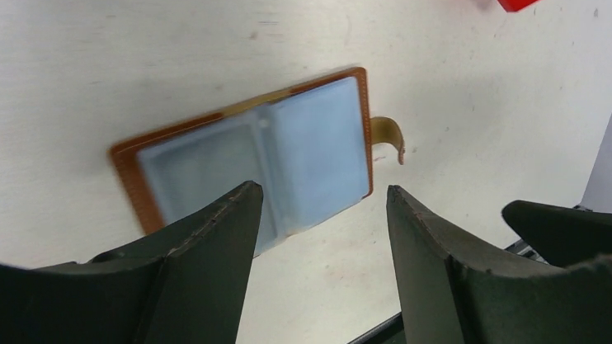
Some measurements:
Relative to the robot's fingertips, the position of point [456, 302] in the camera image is lower.
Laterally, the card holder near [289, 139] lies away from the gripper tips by 0.9 inches to the left.
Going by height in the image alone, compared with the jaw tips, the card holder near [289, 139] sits higher.
